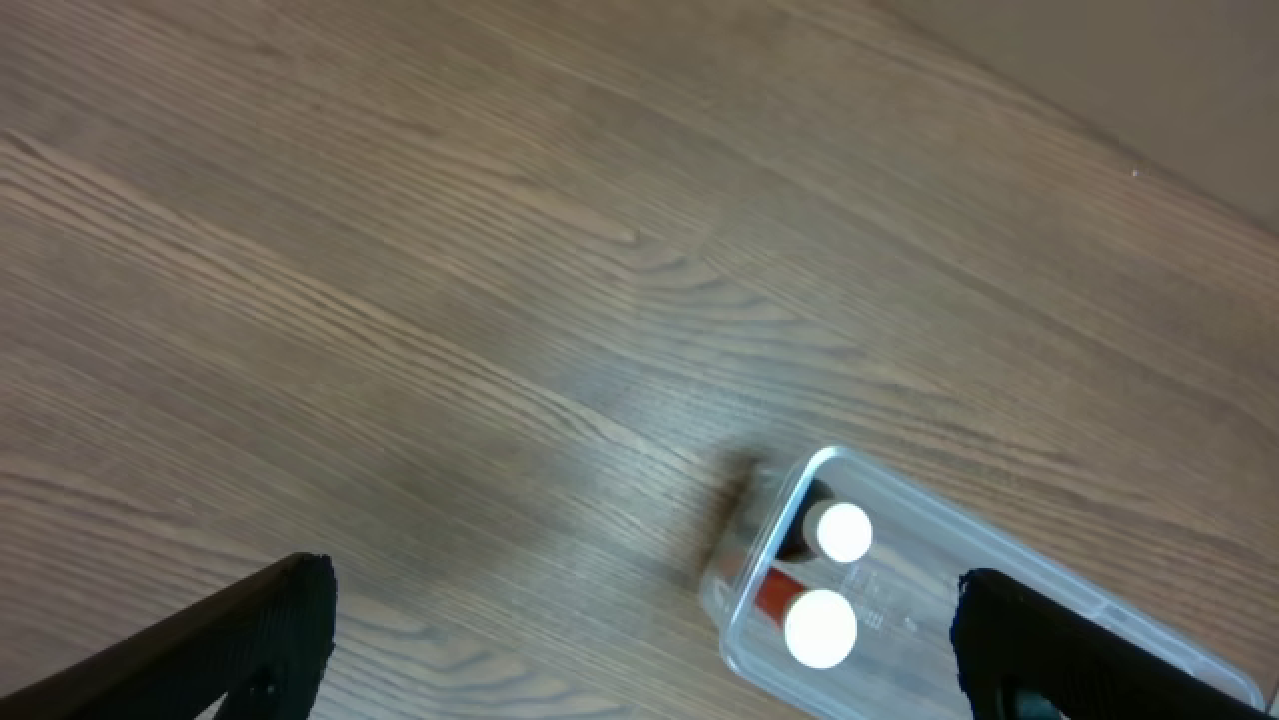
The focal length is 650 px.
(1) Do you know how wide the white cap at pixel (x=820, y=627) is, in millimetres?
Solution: 34 millimetres, roughly.
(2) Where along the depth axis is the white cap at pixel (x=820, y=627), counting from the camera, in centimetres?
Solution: About 29.2 centimetres from the camera.
